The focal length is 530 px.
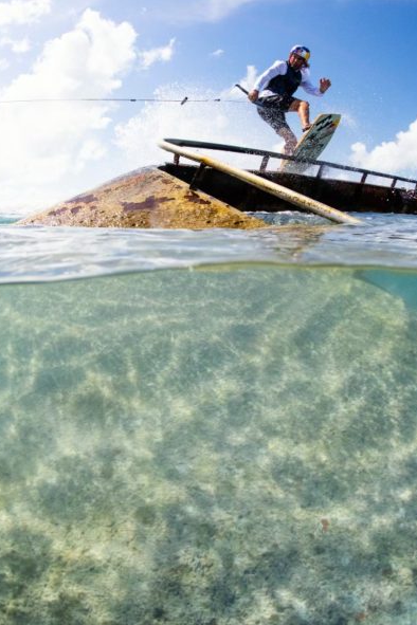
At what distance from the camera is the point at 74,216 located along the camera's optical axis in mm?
9874

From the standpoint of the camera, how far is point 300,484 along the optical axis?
418 cm

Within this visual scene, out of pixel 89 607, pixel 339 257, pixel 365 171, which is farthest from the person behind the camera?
pixel 365 171

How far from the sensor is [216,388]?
16.2 ft

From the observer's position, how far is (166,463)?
429cm

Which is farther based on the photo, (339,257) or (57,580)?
(339,257)

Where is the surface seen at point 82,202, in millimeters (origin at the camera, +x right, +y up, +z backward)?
(-2420, 2133, -10126)

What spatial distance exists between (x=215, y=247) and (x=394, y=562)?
4641 mm

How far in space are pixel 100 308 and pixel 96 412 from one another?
167cm

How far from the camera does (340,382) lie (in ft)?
16.7

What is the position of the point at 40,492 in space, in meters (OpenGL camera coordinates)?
(-1.24, -1.32, -4.06)

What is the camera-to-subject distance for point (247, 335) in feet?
18.3

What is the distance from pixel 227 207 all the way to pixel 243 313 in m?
3.55

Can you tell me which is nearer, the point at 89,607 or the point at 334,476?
the point at 89,607

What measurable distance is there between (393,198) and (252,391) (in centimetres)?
1160

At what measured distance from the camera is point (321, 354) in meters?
5.40

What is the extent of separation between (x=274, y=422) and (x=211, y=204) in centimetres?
537

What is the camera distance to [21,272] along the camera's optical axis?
6843 millimetres

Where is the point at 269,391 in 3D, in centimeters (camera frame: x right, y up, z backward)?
(57, -72, -493)

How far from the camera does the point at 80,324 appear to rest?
5.65m

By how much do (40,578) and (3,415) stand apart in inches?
58.1

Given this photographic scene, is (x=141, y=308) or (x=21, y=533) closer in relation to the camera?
(x=21, y=533)

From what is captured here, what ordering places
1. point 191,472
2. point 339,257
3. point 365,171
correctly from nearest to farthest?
point 191,472 → point 339,257 → point 365,171
